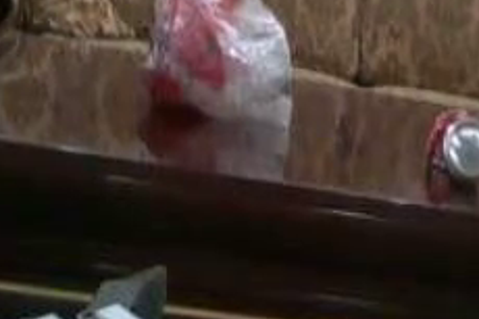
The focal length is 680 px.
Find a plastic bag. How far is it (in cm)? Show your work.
Position in the image: (221, 59)
Edge pixels: (153, 44), (288, 44)
Size in the image = 288 - 153 = 135 px
True size ≈ 16.4 cm
Distance from the camera = focal length × true size / size in the image = 680 × 16.4 / 135 = 82.6 cm
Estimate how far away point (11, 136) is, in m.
0.617
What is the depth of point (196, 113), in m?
0.832
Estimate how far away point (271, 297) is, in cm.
64.9
